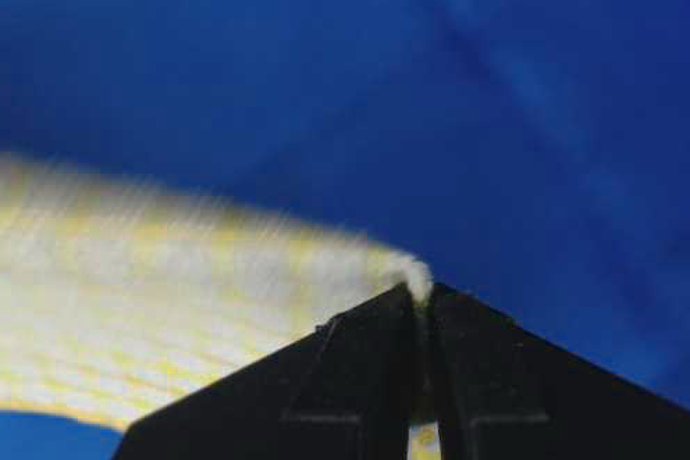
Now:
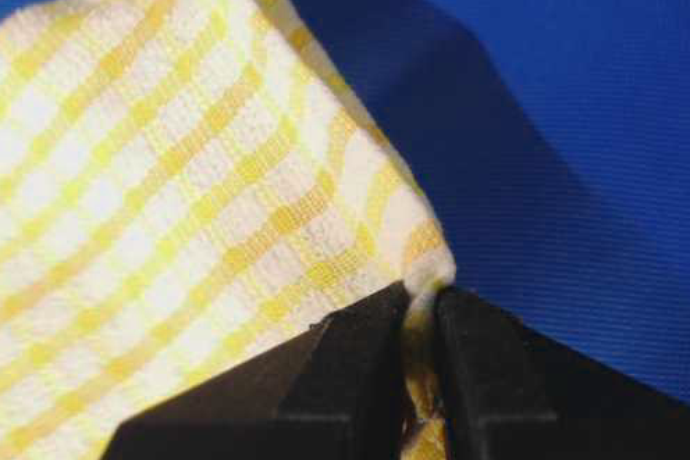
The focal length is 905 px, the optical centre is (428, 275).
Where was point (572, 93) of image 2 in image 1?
[675, 7]
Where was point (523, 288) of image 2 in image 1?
[630, 130]
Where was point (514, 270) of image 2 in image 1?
[624, 119]
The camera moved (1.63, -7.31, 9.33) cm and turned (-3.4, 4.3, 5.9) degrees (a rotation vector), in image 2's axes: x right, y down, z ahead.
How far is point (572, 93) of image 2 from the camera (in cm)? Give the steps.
Match in image 1: (675, 7)
Lens distortion: small
Corrected for the turn = (675, 7) rotated by (3.4, -4.3, -5.9) degrees = (576, -68)
Shift in y = -68 - 93 = -161 px
Pixels from centre = -68 - 275 = -343 px
Depth = (focal length * move down - pixels from centre * move ahead) / shift = (905 * (-7.31) - (-343) * 9.33) / (-161) = (-6615.55 - (-3200.19)) / (-161) = -3415.36 / (-161) = 21.2 cm
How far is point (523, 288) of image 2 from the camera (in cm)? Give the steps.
Match in image 1: (630, 130)
Lens distortion: small
Corrected for the turn = (630, 130) rotated by (3.4, -4.3, -5.9) degrees = (543, 60)
Shift in y = 60 - 288 = -228 px
Pixels from centre = 60 - 275 = -215 px
Depth = (focal length * move down - pixels from centre * move ahead) / shift = (905 * (-7.31) - (-215) * 9.33) / (-228) = (-6615.55 - (-2005.95)) / (-228) = -4609.6 / (-228) = 20.2 cm
